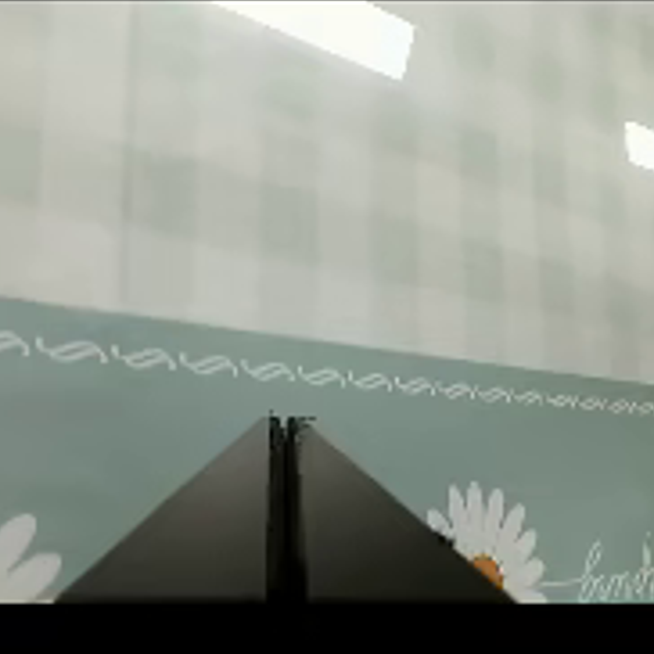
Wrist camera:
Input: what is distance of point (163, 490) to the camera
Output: 38 cm
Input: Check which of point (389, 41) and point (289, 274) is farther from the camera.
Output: point (389, 41)
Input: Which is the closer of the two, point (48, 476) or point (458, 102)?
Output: point (48, 476)
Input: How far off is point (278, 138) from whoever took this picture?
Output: 45 cm
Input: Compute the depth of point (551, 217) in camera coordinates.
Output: 61 cm
